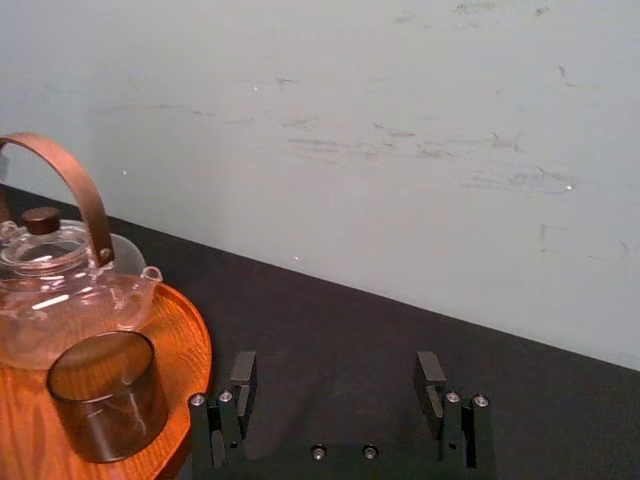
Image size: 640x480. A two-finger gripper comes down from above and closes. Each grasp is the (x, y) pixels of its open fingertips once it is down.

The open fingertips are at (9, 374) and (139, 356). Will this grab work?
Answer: No

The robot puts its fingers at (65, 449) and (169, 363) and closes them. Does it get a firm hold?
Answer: Yes

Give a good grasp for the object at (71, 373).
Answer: [[37, 424], [175, 370]]

